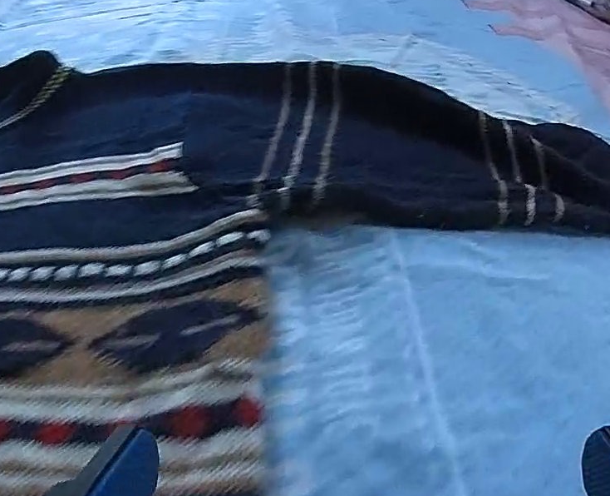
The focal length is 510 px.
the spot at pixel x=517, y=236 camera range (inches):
11.0
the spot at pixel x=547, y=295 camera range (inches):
9.6
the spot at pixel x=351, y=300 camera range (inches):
9.4
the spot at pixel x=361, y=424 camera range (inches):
7.4
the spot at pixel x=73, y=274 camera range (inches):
9.3
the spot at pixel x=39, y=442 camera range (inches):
6.5
